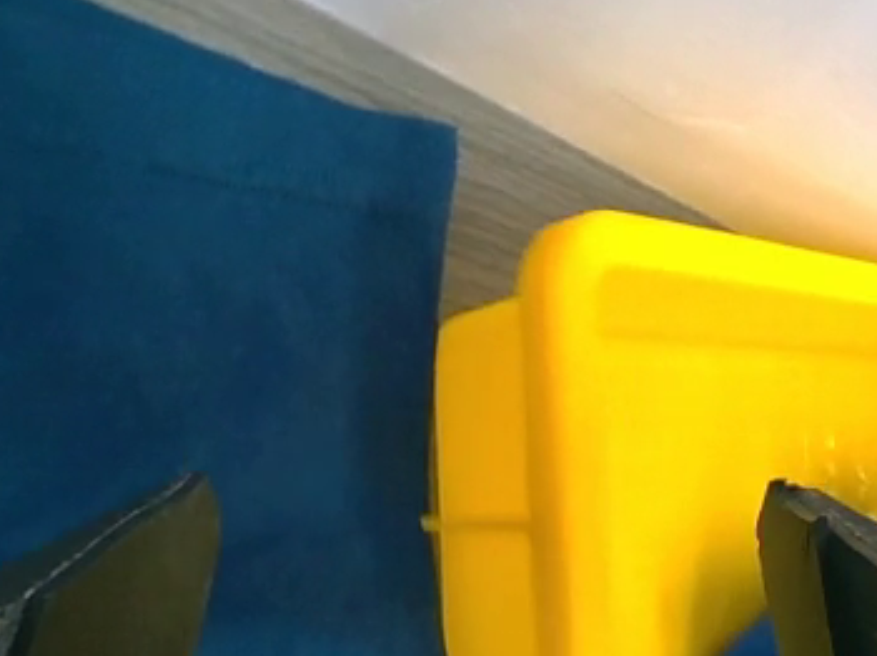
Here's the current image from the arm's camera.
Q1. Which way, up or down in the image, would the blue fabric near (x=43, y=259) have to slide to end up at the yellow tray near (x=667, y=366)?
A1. down

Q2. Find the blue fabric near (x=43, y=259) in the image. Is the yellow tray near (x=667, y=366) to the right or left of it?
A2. right

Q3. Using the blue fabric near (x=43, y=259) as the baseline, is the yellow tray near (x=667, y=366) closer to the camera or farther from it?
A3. farther

